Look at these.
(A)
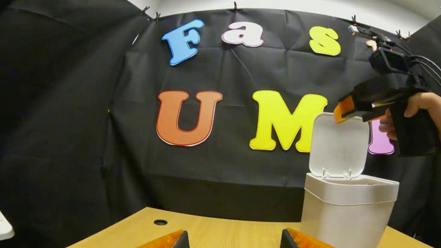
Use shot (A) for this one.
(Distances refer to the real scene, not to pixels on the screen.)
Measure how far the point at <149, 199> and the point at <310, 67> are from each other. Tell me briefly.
It's about 39.6 in.
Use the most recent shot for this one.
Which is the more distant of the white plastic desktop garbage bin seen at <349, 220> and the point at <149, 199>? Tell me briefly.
The point at <149, 199> is more distant.
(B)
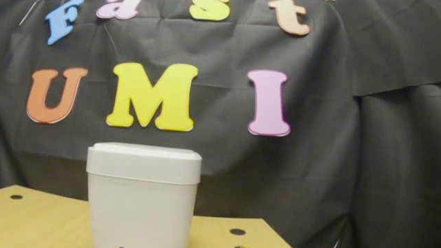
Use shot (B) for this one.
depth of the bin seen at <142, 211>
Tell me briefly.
13.0 in.
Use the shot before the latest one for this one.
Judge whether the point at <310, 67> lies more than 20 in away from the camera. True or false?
true
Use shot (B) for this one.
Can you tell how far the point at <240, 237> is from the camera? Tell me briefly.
24.3 in from the camera.
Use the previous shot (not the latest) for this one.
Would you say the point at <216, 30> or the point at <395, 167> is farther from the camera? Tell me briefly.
It would be the point at <216, 30>.
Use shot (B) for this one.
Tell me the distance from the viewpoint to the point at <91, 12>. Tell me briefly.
It's 34.6 in away.
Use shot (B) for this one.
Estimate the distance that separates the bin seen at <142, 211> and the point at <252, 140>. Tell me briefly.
I get 22.3 in.
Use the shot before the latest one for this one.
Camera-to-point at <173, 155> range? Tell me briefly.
29.9 in from the camera.
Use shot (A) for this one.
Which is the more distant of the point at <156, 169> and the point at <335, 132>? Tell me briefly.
The point at <156, 169>, by depth.
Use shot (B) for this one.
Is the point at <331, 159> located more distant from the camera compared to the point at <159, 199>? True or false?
true
